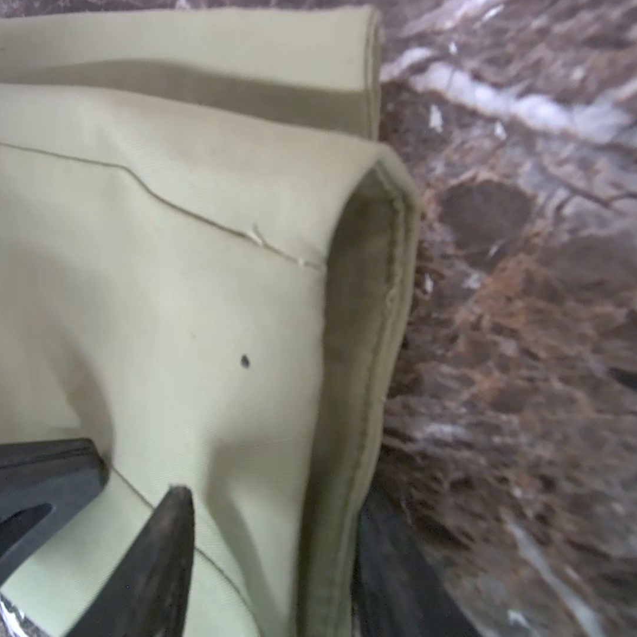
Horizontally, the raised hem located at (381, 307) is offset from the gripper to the right.
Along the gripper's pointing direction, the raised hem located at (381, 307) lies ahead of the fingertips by 1.4 centimeters.
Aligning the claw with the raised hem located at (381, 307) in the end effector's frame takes 2.5 centimeters to the right and 4.3 centimeters up.
